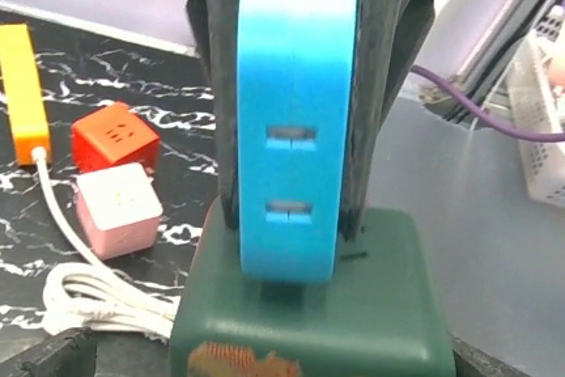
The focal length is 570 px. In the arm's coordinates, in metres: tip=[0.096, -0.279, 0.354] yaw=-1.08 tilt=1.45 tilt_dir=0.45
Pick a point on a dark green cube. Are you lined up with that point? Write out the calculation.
Dark green cube: at (313, 367)
Where the gripper would land if it went straight down: (257, 342)
Error right in the image ≈ 0.000 m
Error up in the image ≈ -0.023 m
Image right, in the arm's axes = (cos(yaw), sin(yaw)) = (cos(-1.08), sin(-1.08)) = (0.471, -0.882)
Image up, in the arm's axes = (-sin(yaw), cos(yaw)) = (0.882, 0.471)
Move = error right · image right + error up · image up = 0.000 · (0.471, -0.882) + (-0.023) · (0.882, 0.471) = (-0.020, -0.011) m
Goal = tip + move = (0.096, -0.279) + (-0.020, -0.011) = (0.076, -0.290) m
Length of the move = √((-0.020)² + (-0.011)²) = 0.023 m
Lined up (within 0.02 m)? 0.023 ≥ 0.02, so no
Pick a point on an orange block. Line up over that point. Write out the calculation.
Orange block: at (117, 139)
Where the gripper would land if it went straight down: (257, 342)
Error right in the image ≈ -0.063 m
Error up in the image ≈ 0.333 m
Image right, in the arm's axes = (cos(yaw), sin(yaw)) = (cos(-1.08), sin(-1.08)) = (0.471, -0.882)
Image up, in the arm's axes = (-sin(yaw), cos(yaw)) = (0.882, 0.471)
Move = error right · image right + error up · image up = -0.063 · (0.471, -0.882) + 0.333 · (0.882, 0.471) = (0.264, 0.212) m
Goal = tip + move = (0.096, -0.279) + (0.264, 0.212) = (0.360, -0.067) m
Length of the move = √(0.264² + 0.212²) = 0.339 m
Lined up before the move (within 0.02 m)? 0.339 ≥ 0.02, so no
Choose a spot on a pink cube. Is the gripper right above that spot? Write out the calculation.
Pink cube: at (117, 198)
Where the gripper would land if it went straight down: (257, 342)
Error right in the image ≈ -0.052 m
Error up in the image ≈ 0.263 m
Image right, in the arm's axes = (cos(yaw), sin(yaw)) = (cos(-1.08), sin(-1.08)) = (0.471, -0.882)
Image up, in the arm's axes = (-sin(yaw), cos(yaw)) = (0.882, 0.471)
Move = error right · image right + error up · image up = -0.052 · (0.471, -0.882) + 0.263 · (0.882, 0.471) = (0.207, 0.170) m
Goal = tip + move = (0.096, -0.279) + (0.207, 0.170) = (0.303, -0.109) m
Length of the move = √(0.207² + 0.170²) = 0.268 m
Lined up (within 0.02 m)? 0.268 ≥ 0.02, so no
